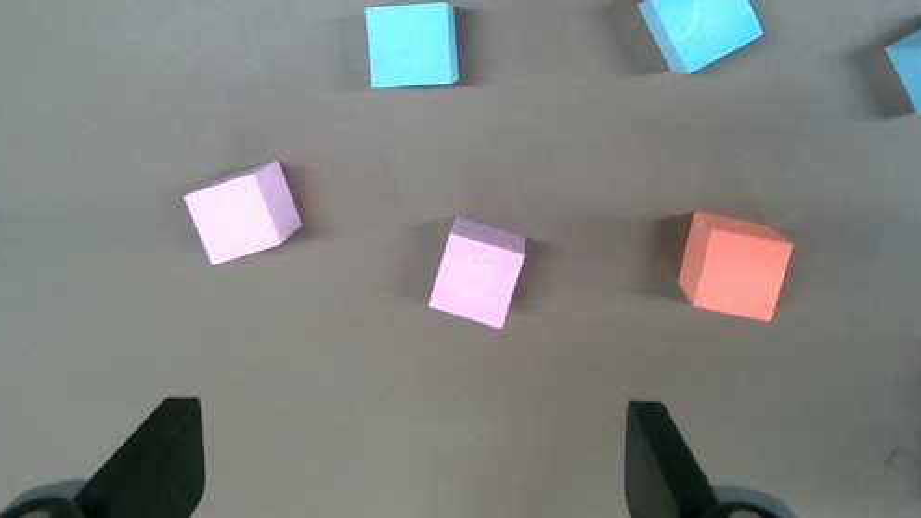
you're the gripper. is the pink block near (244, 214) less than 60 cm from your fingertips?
Yes
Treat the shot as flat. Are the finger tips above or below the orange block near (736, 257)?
Below
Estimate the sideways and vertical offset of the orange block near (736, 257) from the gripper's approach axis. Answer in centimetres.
Right by 21.6 cm / down by 3.4 cm
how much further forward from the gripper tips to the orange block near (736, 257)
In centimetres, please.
36.8 cm
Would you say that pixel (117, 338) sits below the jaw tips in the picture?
No
